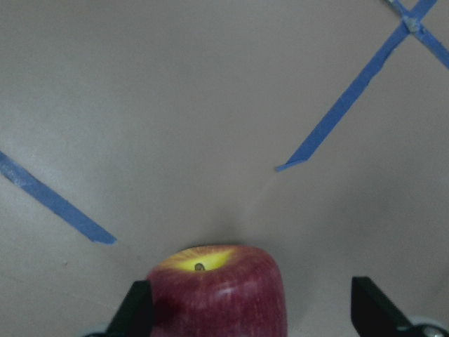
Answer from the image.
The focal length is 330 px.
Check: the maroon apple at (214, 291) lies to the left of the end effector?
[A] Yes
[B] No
A

